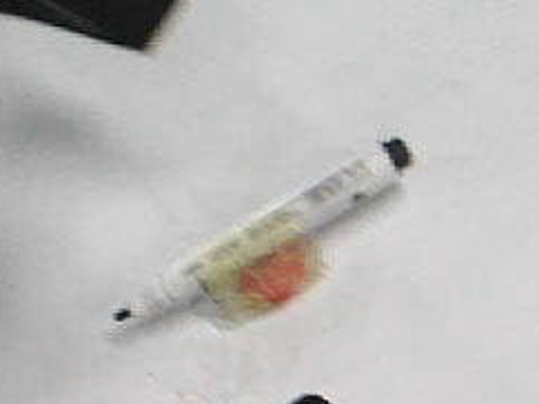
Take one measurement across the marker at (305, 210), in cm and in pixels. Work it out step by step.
Real size ≈ 13.8 cm
Edge pixels: (117, 319), (409, 150)
Size in pixels = √((409 - 117)² + (319 - 150)²) = 337 px
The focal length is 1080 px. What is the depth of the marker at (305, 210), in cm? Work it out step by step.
Depth = focal length · real size / size in pixels = 1080 · 13.8 / 337 = 44.2 cm
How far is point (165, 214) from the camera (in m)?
0.47
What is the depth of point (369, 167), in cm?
41.4
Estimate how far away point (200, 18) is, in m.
0.51
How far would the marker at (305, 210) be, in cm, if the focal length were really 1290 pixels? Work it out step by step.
Depth = focal length · real size / size in pixels = 1290 · 13.8 / 337 = 52.8 cm
